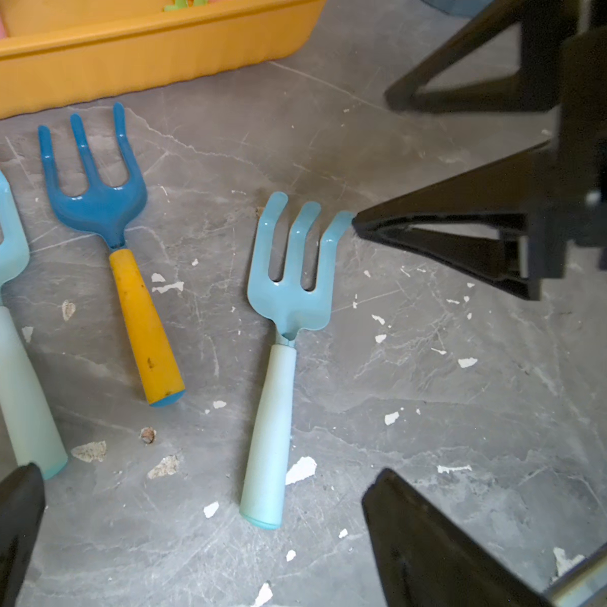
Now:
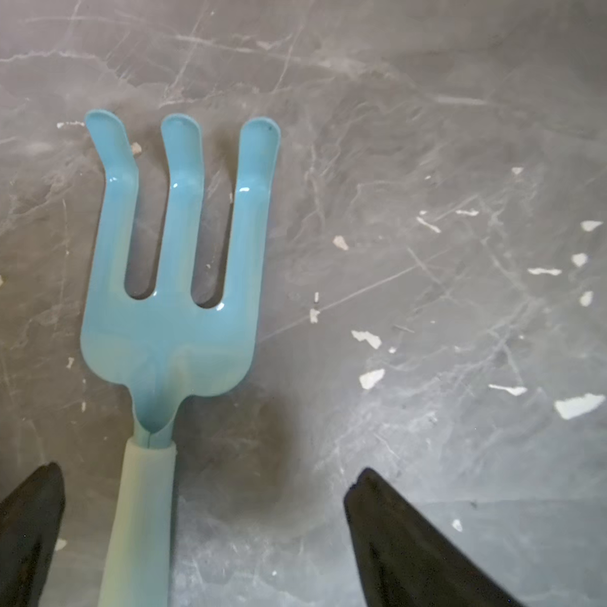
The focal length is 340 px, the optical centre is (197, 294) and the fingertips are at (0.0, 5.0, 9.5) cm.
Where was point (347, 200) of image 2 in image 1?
[370, 254]
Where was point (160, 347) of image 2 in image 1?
[287, 305]
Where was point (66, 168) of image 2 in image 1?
[235, 213]
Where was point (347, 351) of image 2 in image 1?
[369, 323]
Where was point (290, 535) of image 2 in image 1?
[342, 409]
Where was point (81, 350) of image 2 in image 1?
[246, 301]
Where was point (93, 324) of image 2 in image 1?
[254, 289]
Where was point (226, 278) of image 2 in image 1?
[316, 280]
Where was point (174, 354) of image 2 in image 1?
[293, 310]
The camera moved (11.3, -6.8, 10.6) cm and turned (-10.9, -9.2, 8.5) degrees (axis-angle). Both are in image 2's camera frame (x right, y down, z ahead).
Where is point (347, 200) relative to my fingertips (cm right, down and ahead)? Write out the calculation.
Match in image 1: (370, 254)
Lens distortion: small
Without the rotation = (370, 254) rotated by (10.9, 9.2, -8.5) degrees = (443, 144)
Parallax in x = 443 − 347 = 96 px
Pixels from centre = 443 − 197 = 246 px
Depth = (focal length × move right − pixels from centre × move ahead) / parallax = (340 × 11.3 − 246 × 10.6) / 96 = (3842 − 2607.6) / 96 = 1234.4 / 96 = 12.9 cm
Right of the camera ≈ 5.6 cm
Down from the camera ≈ -3.3 cm
Offset = (right, down, depth) − fingertips = (5.6, -3.3, 12.9) − (0.0, 5.0, 9.5) = (5.6, -8.3, 3.4) cm
If I closed now, would that point be between the fingertips? no
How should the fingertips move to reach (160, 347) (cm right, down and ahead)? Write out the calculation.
Match in image 1: (287, 305)
Lens distortion: small
Without the rotation = (287, 305) rotated by (10.9, 9.2, -8.5) degrees = (346, 220)
Parallax in x = 346 − 160 = 186 px
Pixels from centre = 346 − 197 = 149 px
Depth = (focal length × move right − pixels from centre × move ahead) / parallax = (340 × 11.3 − 149 × 10.6) / 186 = (3842 − 1579.4) / 186 = 2262.6 / 186 = 12.2 cm
Right of the camera = (x − centre x) × depth / focal length = (160 − 197) × 12.2 / 340 = -1.3 cm
Down from the camera = (y − centre y) × depth / focal length = (347 − 294) × 12.2 / 340 = 1.9 cm
Offset = (right, down, depth) − fingertips = (-1.3, 1.9, 12.2) − (0.0, 5.0, 9.5) = (-1.3, -3.1, 2.7) cm
If I closed now, would that point be between the fingertips? no
